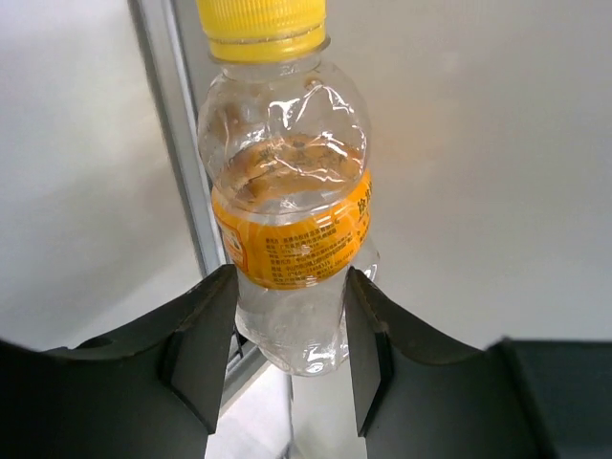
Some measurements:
In camera coordinates, pixel (10, 291) has a depth of 5.5 inches.
The scene depth at pixel (194, 368) is 3.7 inches.
Pixel (264, 115) sits 4.5 inches from the camera.
In the real scene, pixel (32, 140) and pixel (264, 115) are separated by 3.2 inches, point to point.
From where the picture was taken, pixel (325, 306) is about 5.9 inches away.
